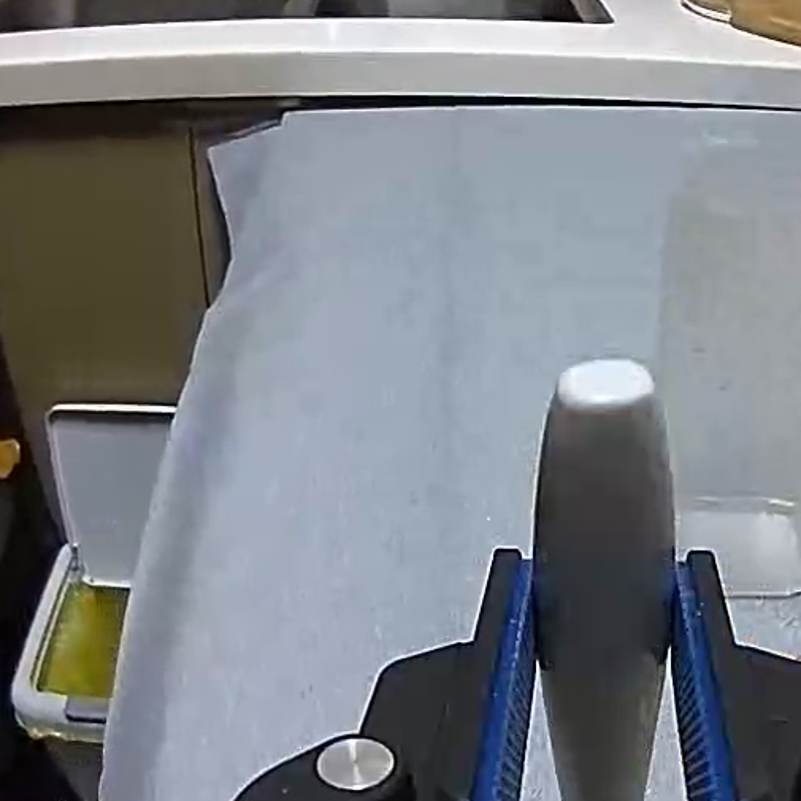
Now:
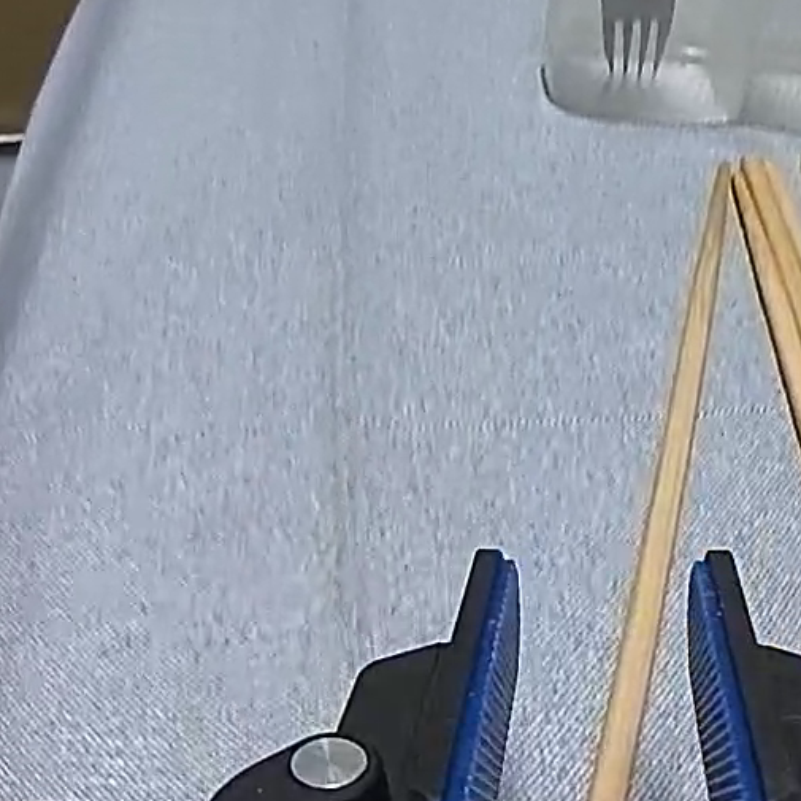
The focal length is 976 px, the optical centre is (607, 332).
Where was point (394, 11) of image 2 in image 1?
[489, 443]
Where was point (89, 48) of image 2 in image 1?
[194, 465]
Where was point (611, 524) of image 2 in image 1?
out of view
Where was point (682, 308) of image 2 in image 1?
out of view
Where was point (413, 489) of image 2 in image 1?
out of view
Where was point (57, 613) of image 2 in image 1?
out of view
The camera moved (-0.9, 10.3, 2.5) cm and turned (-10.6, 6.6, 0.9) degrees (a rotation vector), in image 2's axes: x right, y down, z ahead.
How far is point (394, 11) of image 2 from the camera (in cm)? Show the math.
Match in image 1: (489, 443)
Lens distortion: too large to triangulate
Estimated depth: about 37.6 cm
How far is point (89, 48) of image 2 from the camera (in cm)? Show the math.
Match in image 1: (194, 465)
Lens distortion: too large to triangulate
Estimated depth: about 33.8 cm
